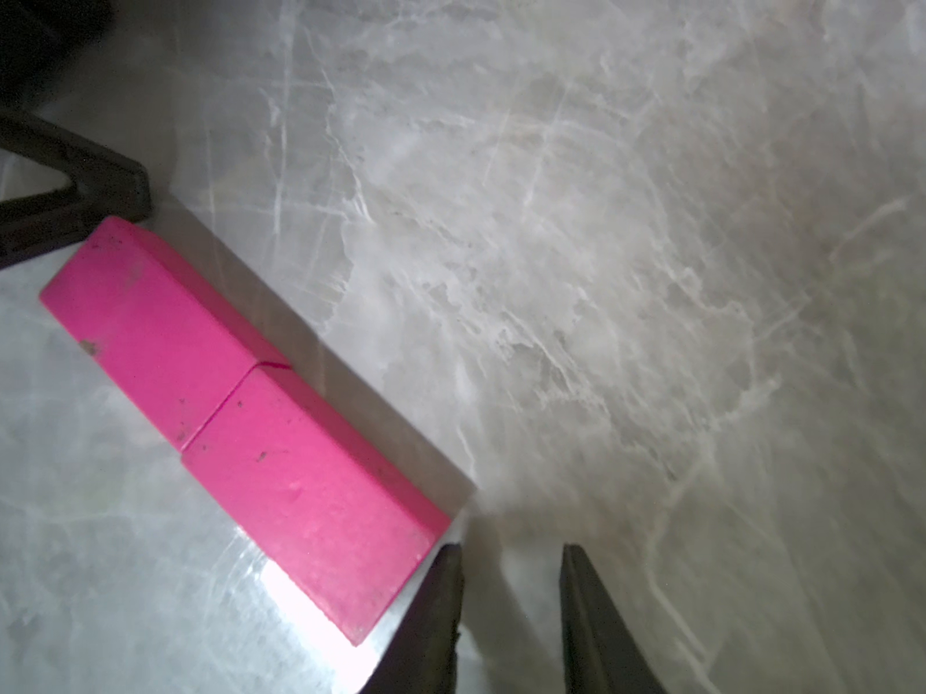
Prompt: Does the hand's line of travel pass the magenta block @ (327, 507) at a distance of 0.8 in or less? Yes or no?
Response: no

